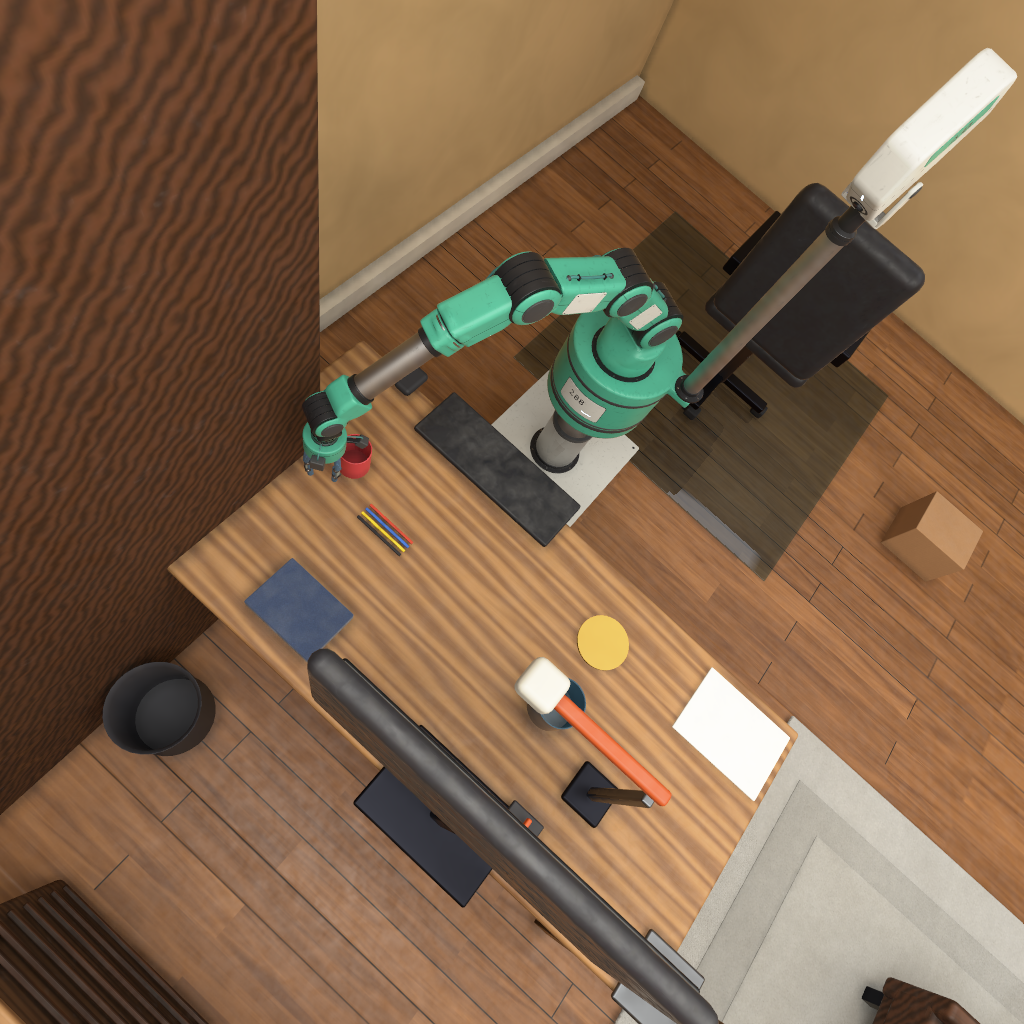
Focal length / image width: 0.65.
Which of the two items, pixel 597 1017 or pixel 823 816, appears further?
pixel 823 816

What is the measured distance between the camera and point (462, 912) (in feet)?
7.472

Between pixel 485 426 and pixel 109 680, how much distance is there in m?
1.311

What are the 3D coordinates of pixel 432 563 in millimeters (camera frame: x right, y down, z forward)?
(-219, 142, 1875)

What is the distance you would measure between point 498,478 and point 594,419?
0.343 meters

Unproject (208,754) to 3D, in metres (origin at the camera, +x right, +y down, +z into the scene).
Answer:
(-1.003, 0.801, 2.249)

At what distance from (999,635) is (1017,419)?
1335 millimetres

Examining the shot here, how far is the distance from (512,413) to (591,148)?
1967 millimetres

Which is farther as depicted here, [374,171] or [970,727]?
[970,727]

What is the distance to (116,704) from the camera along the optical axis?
6.637 ft

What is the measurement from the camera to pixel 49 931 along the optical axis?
1.694m

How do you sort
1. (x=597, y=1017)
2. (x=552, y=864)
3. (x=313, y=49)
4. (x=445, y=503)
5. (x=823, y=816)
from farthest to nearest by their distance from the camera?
(x=823, y=816) > (x=597, y=1017) > (x=445, y=503) > (x=552, y=864) > (x=313, y=49)

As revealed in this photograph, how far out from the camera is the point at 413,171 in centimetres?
267.7

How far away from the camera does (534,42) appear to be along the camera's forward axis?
8.858 feet

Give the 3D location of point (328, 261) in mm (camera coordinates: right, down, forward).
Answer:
(-716, -978, 2658)

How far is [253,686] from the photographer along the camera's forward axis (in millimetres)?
2354

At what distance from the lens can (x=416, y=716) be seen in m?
1.727

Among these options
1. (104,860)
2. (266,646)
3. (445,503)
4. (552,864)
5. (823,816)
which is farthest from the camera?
(823,816)

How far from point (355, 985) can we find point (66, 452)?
6.295 feet

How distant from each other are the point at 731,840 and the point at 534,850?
3.370ft

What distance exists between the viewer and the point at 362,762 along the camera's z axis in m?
2.358

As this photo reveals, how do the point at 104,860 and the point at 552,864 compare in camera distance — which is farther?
the point at 104,860

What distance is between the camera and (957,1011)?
7.082 feet
